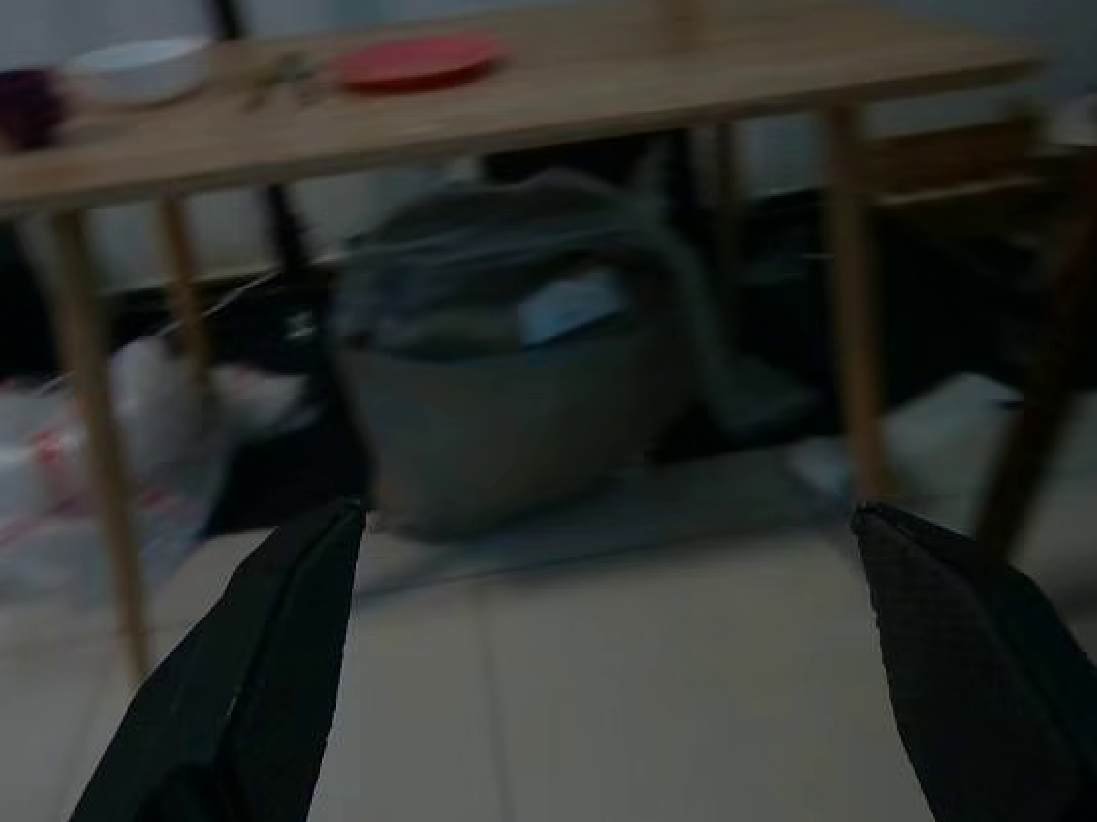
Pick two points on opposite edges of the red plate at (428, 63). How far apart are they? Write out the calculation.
True span ≈ 18.8 cm
Edges: (331, 73), (502, 56)
Apparent span = sqrt((502 - 331)^2 + (73 - 56)^2) = 172 px
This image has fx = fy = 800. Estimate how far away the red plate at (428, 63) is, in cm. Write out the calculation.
Depth = focal length * true span / apparent span = 800 * 18.8 / 172 = 87.4 cm
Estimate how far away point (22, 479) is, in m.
1.144
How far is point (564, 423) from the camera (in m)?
1.028
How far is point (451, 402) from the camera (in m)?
1.002
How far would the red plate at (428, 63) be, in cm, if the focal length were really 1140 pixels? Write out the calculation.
Depth = focal length * true span / apparent span = 1140 * 18.8 / 172 = 124.6 cm
